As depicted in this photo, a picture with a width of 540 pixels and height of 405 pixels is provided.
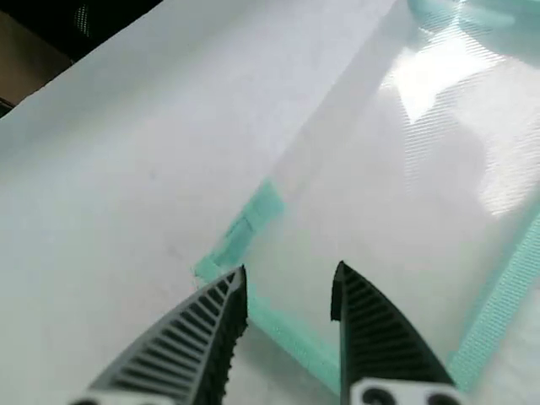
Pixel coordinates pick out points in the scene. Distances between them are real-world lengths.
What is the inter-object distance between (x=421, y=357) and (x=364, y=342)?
0.042ft

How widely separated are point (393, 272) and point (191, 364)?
0.123 meters

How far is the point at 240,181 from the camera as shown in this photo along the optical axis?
24.0cm

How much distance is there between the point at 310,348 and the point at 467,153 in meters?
0.124

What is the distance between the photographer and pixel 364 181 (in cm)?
20.8

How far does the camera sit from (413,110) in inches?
8.47

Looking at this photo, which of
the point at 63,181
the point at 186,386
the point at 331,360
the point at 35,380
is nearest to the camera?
the point at 186,386

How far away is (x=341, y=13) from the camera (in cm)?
26.9

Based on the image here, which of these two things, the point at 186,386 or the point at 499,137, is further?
the point at 499,137

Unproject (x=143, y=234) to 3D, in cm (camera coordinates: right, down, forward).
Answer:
(-8.4, 2.0, 25.2)

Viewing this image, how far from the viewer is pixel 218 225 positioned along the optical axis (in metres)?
0.232

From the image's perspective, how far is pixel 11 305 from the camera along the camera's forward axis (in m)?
0.271

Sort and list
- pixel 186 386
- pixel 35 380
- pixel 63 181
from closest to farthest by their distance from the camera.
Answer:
pixel 186 386
pixel 35 380
pixel 63 181

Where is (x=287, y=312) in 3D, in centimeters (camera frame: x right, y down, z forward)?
(0.8, 5.5, 19.3)

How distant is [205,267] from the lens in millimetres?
222

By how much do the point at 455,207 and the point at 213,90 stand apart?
0.188m

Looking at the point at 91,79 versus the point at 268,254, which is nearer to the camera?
the point at 268,254

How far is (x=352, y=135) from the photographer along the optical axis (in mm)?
223

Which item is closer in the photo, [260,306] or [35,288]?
[260,306]

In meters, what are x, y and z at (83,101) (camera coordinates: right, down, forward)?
(-0.168, -0.092, 0.345)

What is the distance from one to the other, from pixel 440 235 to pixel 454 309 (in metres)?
0.034

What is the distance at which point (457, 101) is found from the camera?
0.207 meters

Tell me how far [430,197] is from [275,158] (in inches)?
3.67
